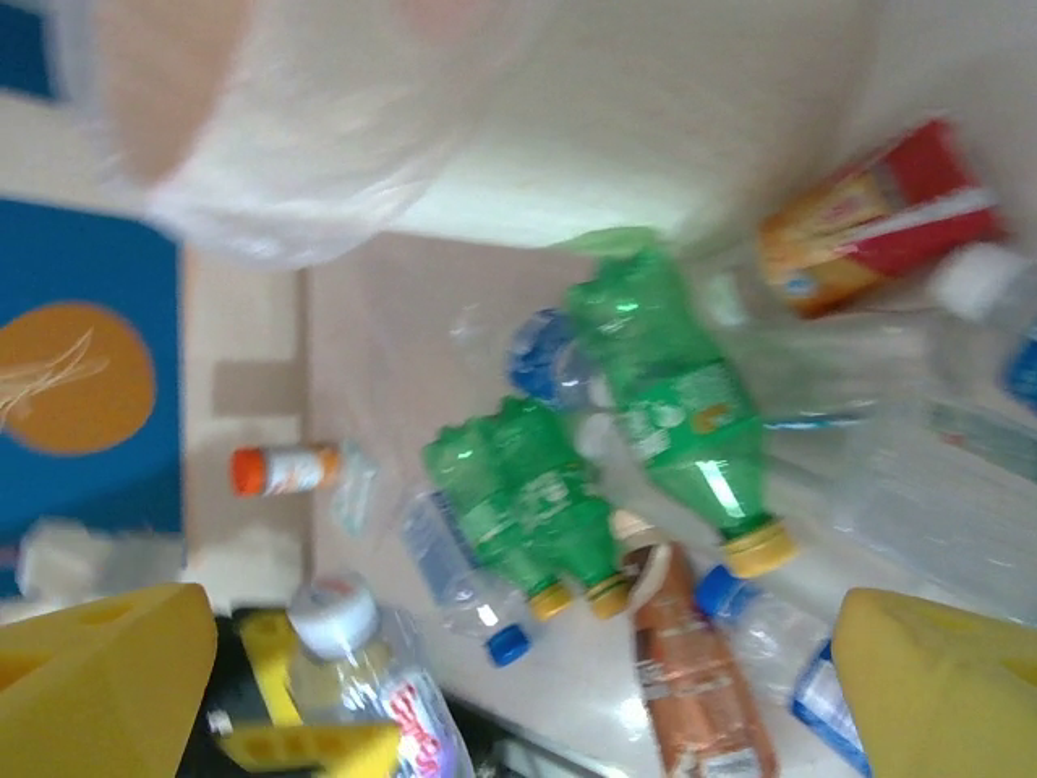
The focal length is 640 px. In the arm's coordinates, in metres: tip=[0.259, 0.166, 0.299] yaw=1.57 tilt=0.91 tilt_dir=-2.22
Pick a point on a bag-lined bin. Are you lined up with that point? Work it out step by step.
Bag-lined bin: at (308, 146)
Going straight down, the gripper lands at: (908, 496)
Gap right in the image ≈ -0.095 m
Gap up in the image ≈ 0.102 m
Image right, in the arm's axes = (cos(yaw), sin(yaw)) = (cos(1.57), sin(1.57)) = (0.001, 1.000)
Image up, in the arm's axes = (-sin(yaw), cos(yaw)) = (-1.000, 0.001)
Move = gap right · image right + gap up · image up = -0.095 · (0.001, 1.000) + 0.102 · (-1.000, 0.001) = (-0.102, -0.095) m
New position = tip + move = (0.259, 0.166) + (-0.102, -0.095) = (0.157, 0.071) m
Length of the move = √((-0.102)² + (-0.095)²) = 0.139 m
Lined up (within 0.02 m)? 0.139 ≥ 0.02, so no
